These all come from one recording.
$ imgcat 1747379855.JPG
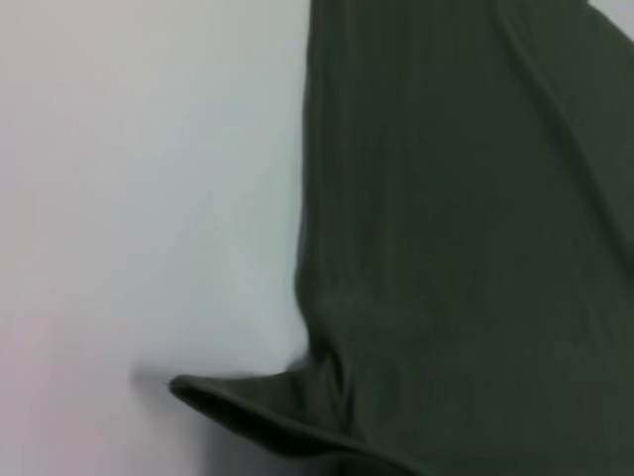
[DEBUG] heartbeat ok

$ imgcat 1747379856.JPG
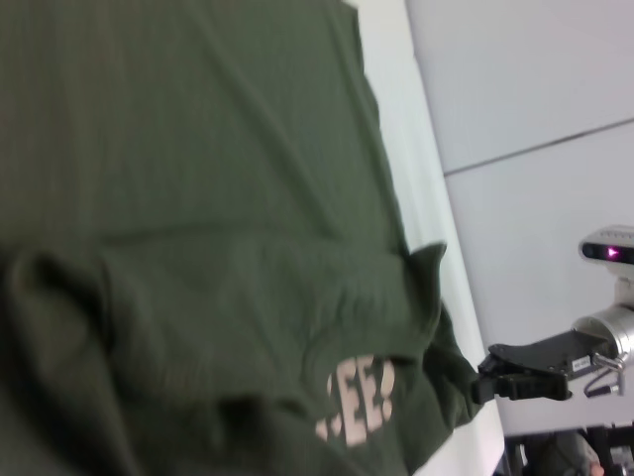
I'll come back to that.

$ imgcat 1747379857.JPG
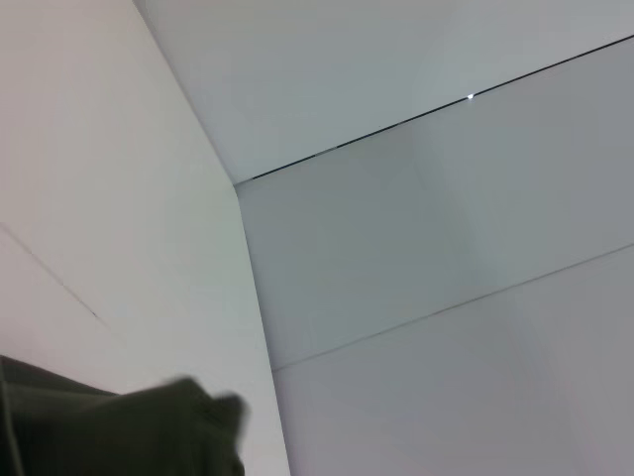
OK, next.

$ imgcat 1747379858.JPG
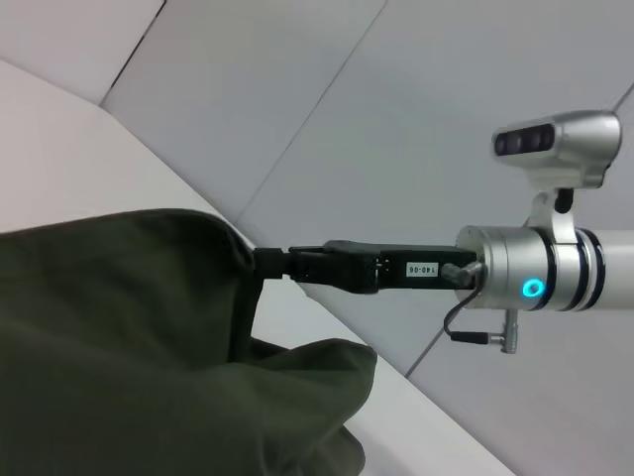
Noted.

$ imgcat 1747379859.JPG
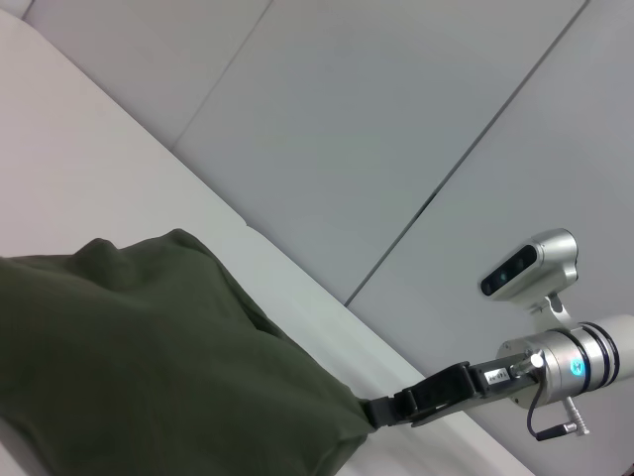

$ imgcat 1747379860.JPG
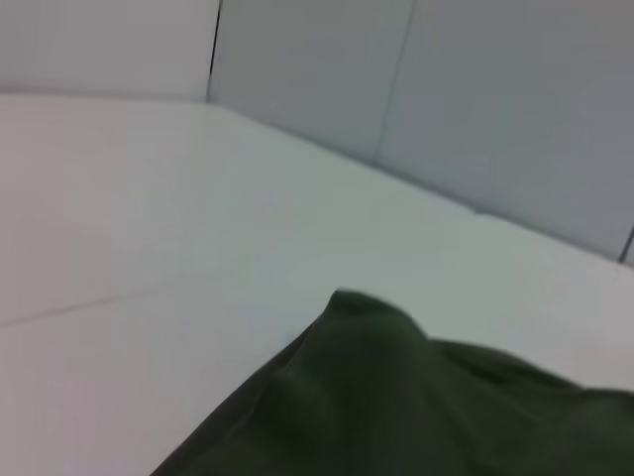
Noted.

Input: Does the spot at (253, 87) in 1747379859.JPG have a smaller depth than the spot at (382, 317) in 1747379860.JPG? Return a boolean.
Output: False
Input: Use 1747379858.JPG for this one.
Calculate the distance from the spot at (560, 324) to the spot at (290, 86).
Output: 0.562 meters.
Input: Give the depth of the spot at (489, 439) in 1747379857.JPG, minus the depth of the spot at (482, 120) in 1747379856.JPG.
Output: -0.177 meters.
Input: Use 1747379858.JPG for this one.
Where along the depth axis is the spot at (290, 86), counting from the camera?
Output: 1.019 meters.
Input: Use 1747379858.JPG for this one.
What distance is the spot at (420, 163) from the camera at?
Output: 0.907 meters.
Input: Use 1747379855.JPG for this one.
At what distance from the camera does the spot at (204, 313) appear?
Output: 0.279 meters.
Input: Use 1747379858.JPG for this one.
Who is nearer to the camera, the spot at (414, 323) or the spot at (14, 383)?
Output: The spot at (14, 383).
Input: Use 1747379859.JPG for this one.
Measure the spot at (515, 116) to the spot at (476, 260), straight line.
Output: 0.197 meters.
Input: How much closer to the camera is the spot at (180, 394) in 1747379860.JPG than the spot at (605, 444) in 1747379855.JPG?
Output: 0.122 meters.
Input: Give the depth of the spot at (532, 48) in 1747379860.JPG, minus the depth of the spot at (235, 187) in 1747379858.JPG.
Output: -0.250 meters.
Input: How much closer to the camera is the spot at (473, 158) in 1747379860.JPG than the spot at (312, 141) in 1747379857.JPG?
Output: 0.226 meters.
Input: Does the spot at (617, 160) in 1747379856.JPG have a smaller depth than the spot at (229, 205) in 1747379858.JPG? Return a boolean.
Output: True
